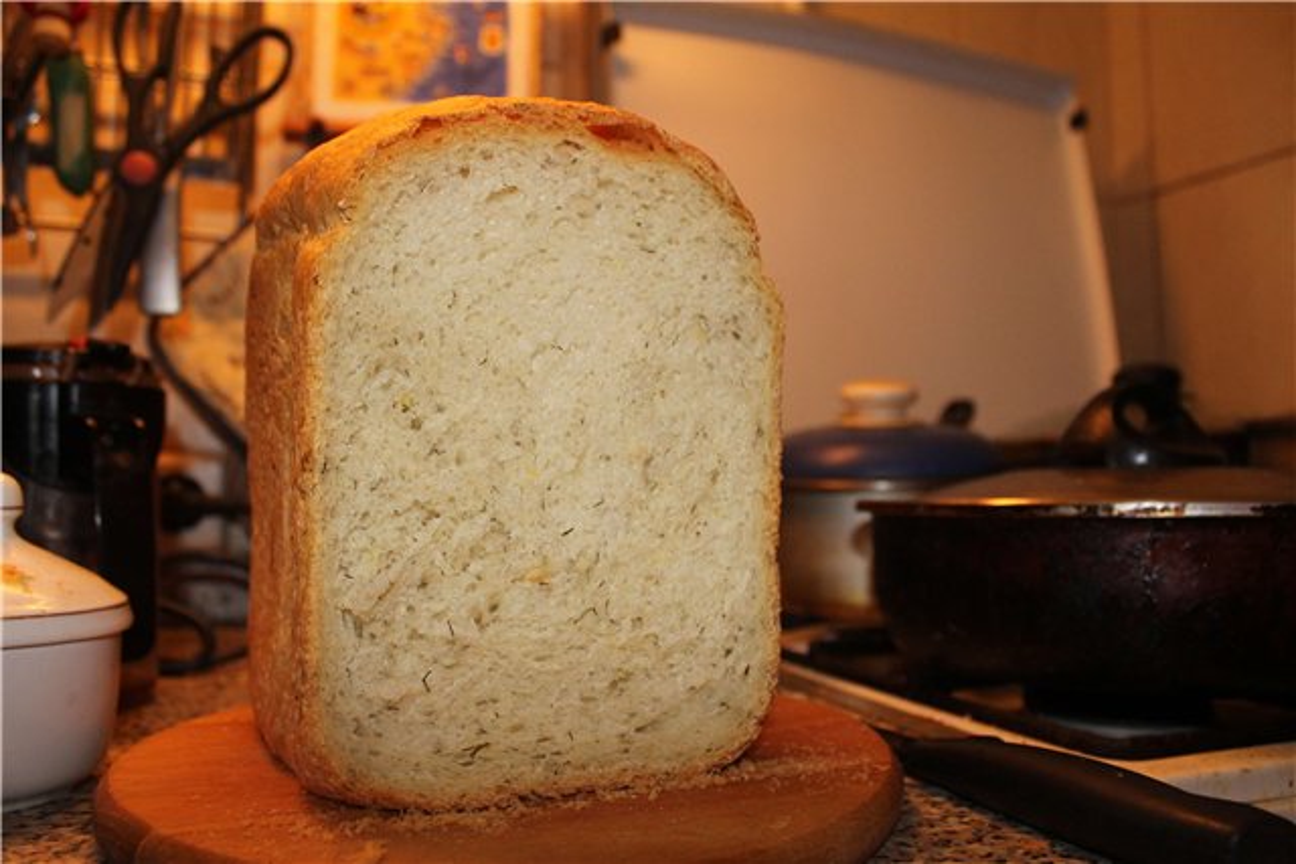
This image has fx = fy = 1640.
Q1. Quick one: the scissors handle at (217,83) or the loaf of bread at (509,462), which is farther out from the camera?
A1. scissors handle

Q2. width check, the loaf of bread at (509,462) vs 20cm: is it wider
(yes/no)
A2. no

